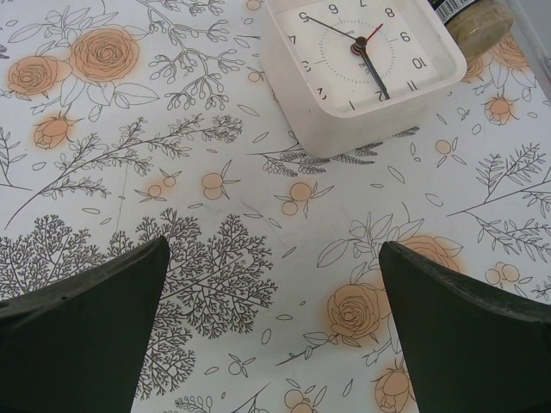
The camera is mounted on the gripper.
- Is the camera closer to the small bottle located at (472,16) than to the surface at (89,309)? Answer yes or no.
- No
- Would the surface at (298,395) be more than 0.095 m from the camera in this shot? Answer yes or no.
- Yes
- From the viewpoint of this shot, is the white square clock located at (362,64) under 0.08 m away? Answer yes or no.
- No
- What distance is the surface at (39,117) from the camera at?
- The camera is 0.185 m from the surface at (39,117).
